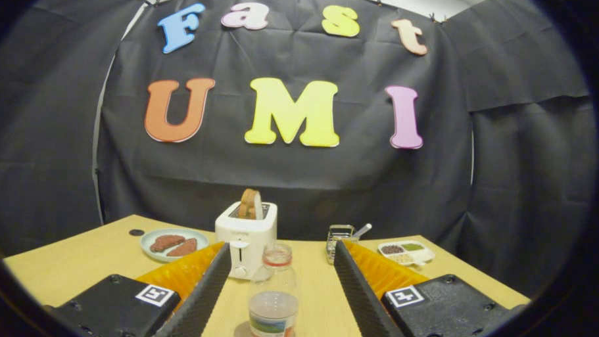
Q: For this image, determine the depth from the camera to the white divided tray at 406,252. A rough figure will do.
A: Approximately 54 centimetres.
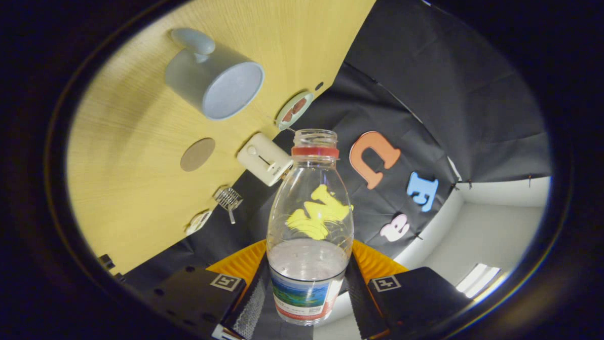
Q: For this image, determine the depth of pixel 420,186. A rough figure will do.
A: Approximately 100 centimetres.
